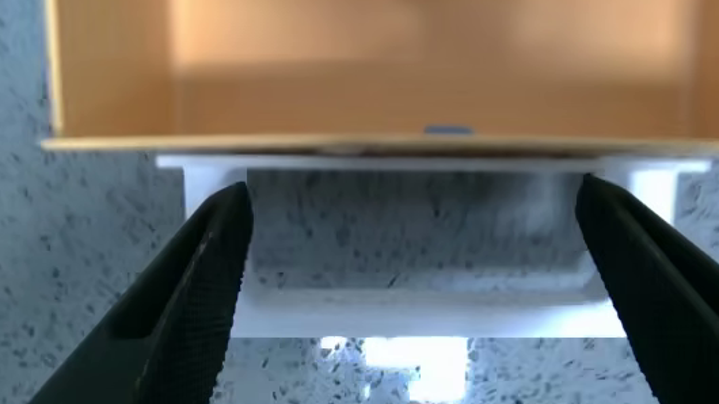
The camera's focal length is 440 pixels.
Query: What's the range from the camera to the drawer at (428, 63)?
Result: Roughly 160 mm.
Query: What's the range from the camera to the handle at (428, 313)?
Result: Roughly 145 mm.
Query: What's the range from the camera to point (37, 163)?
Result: Roughly 172 mm.
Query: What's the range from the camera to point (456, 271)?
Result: Roughly 171 mm.
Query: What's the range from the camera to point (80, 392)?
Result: Roughly 64 mm.
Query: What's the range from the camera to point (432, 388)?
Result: Roughly 176 mm.
